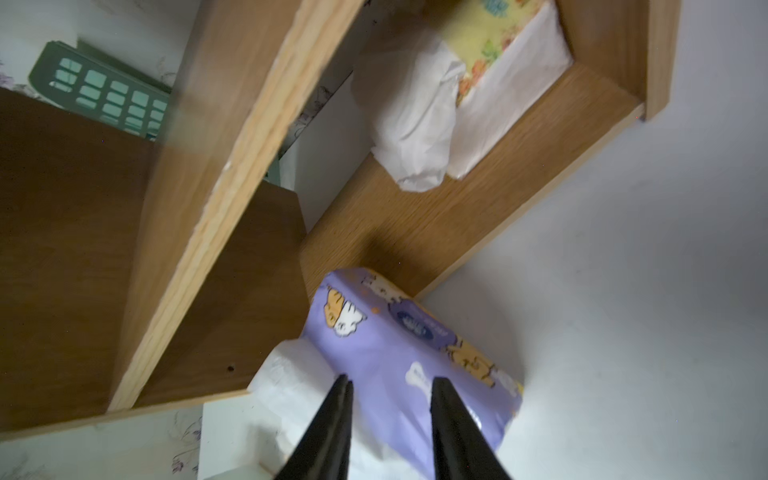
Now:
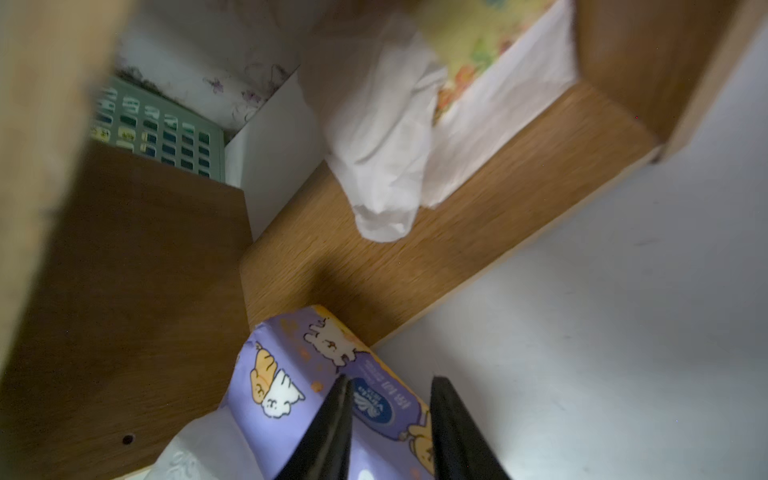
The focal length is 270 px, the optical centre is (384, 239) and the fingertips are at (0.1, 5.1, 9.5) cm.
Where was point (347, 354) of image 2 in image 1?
[395, 298]
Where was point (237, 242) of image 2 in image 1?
[295, 234]
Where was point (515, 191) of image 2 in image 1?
[525, 157]
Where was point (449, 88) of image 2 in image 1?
[467, 78]
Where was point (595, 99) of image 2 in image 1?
[588, 76]
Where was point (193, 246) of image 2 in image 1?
[263, 235]
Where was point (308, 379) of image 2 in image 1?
[368, 306]
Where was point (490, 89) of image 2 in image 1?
[499, 75]
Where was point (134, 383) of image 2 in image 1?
[231, 331]
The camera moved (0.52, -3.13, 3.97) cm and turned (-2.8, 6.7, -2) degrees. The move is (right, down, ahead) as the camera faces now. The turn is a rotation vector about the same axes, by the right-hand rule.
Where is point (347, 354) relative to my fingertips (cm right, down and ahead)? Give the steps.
Match in image 1: (395, 298)
Lens distortion: small
Corrected for the turn = (395, 298) rotated by (2.8, -6.7, 2) degrees = (362, 284)
Disparity in y = 284 - 354 = -70 px
Pixels from centre = 284 - 239 = 45 px
Depth = (focal length * move down - pixels from centre * move ahead) / disparity = (270 * (-3.13) - 45 * 3.97) / (-70) = (-845.1 - 178.65) / (-70) = -1023.75 / (-70) = 14.6 cm
Right of the camera ~ -2.0 cm
Down from the camera ~ 5.8 cm
From the fingertips = (right, down, depth) - fingertips = (-2.0, 5.8, 14.6) - (0.1, 5.1, 9.5) = (-2.1, 0.7, 5.1) cm
Would closing now pinch that exact spot? no
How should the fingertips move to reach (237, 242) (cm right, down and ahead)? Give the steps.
Match in image 1: (295, 234)
Lens distortion: small
Corrected for the turn = (295, 234) rotated by (2.8, -6.7, 2) degrees = (259, 216)
Disparity in y = 216 - 242 = -26 px
Pixels from centre = 216 - 239 = -23 px
Depth = (focal length * move down - pixels from centre * move ahead) / disparity = (270 * (-3.13) - (-23) * 3.97) / (-26) = (-845.1 - (-91.31)) / (-26) = -753.79 / (-26) = 29.0 cm
Right of the camera = (x - centre x) * depth / focal length = (237 - 384) * 29.0 / 270 = -15.8 cm
Down from the camera = (y - centre y) * depth / focal length = (242 - 239) * 29.0 / 270 = 0.3 cm
From the fingertips = (right, down, depth) - fingertips = (-15.8, 0.3, 29.0) - (0.1, 5.1, 9.5) = (-15.9, -4.8, 19.5) cm
Would closing now pinch that exact spot? no
